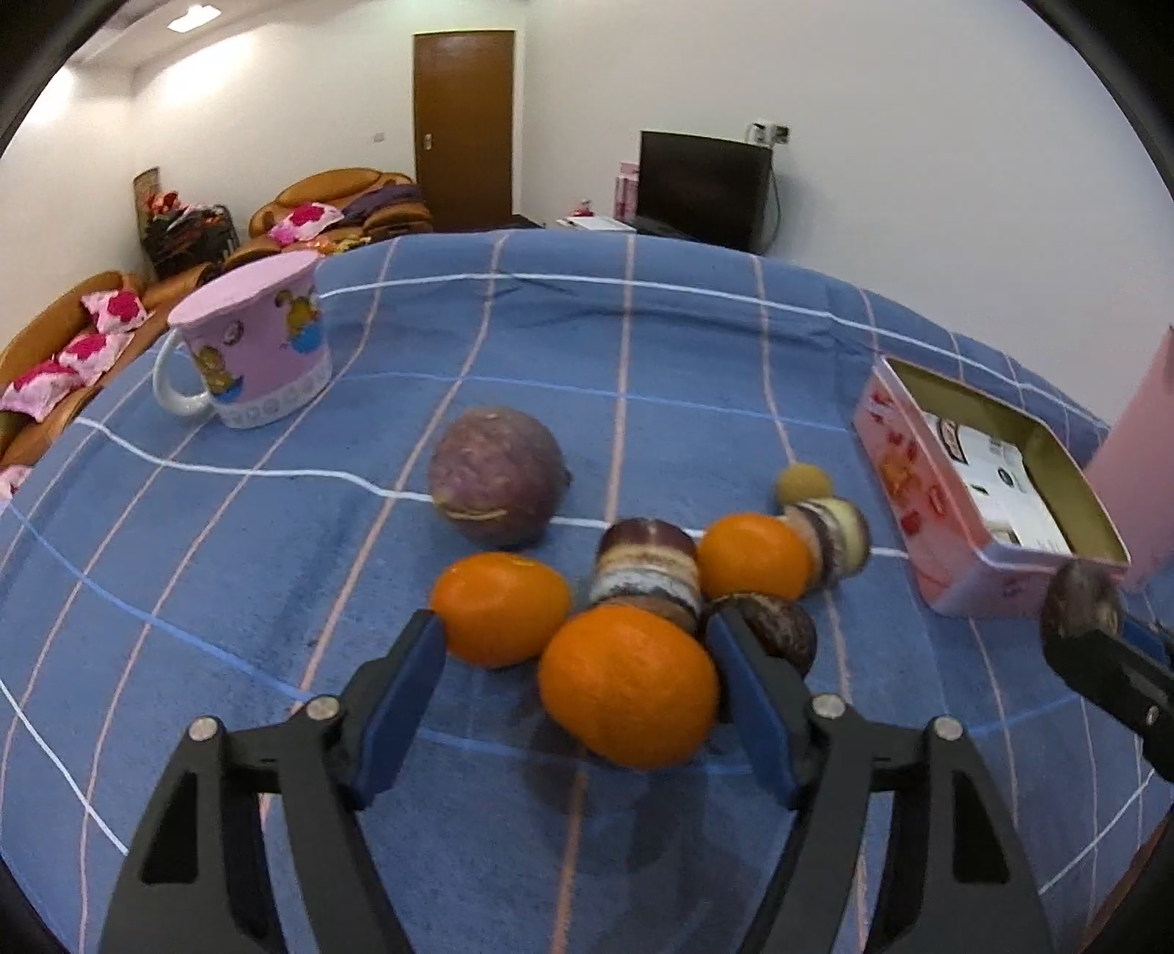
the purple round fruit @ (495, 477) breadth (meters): 0.05
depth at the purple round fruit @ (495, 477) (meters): 0.14
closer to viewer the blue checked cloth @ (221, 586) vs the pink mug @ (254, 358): blue checked cloth
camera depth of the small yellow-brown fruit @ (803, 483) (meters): 0.17
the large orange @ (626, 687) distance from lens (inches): 4
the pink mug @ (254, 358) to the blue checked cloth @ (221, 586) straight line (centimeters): 13
